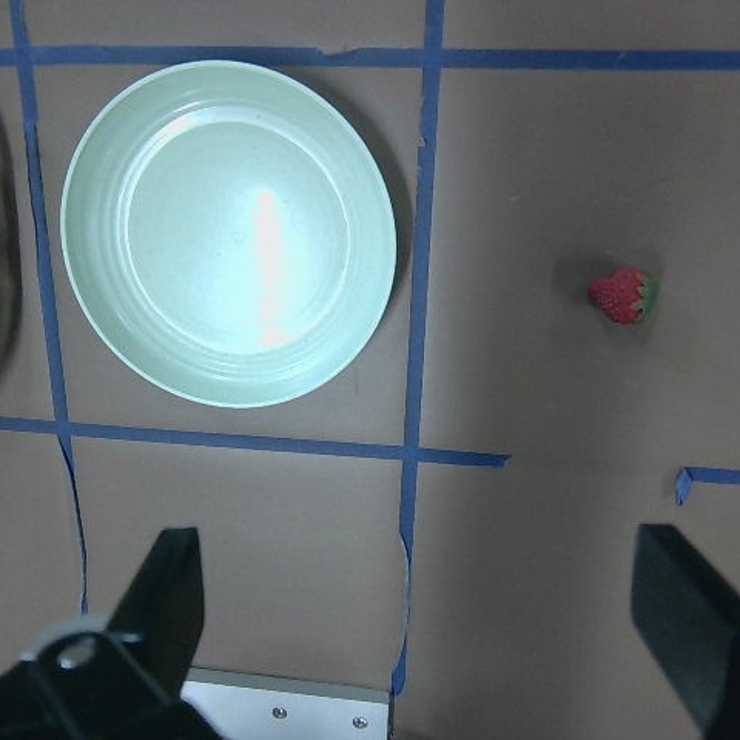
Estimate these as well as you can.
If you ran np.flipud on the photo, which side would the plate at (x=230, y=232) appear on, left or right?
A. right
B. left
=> B. left
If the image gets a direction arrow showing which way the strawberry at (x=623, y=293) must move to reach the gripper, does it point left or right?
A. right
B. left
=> B. left
